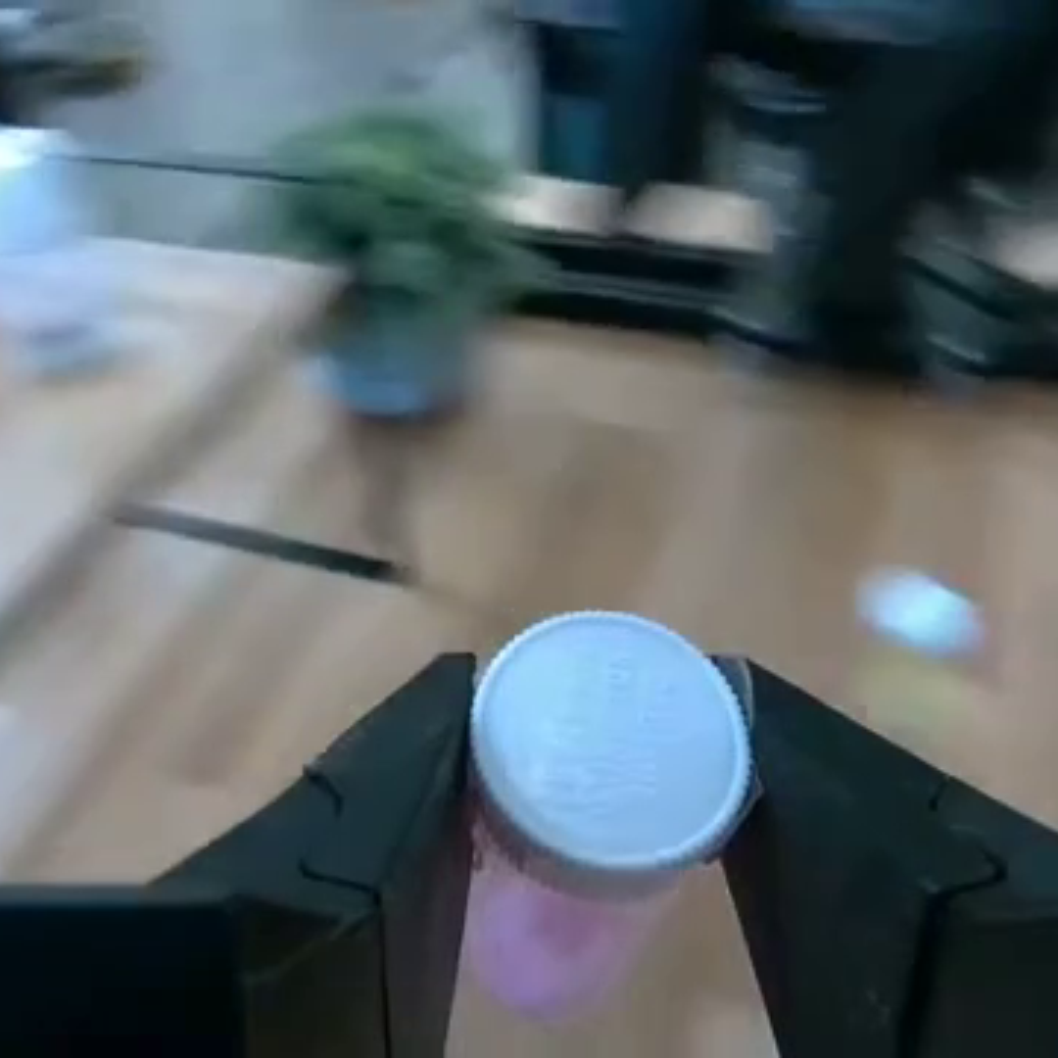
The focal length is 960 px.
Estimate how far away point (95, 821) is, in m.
0.33
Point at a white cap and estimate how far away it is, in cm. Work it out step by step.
Position in the image: (609, 730)
Opposite edges: (565, 616), (657, 877)
Size in pixels = sqrt((657 - 565)**2 + (877 - 616)**2) = 277 px
True size ~ 2.7 cm
Depth = focal length * true size / size in pixels = 960 * 2.7 / 277 = 9.4 cm
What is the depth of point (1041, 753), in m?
0.32
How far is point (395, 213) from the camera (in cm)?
40.9
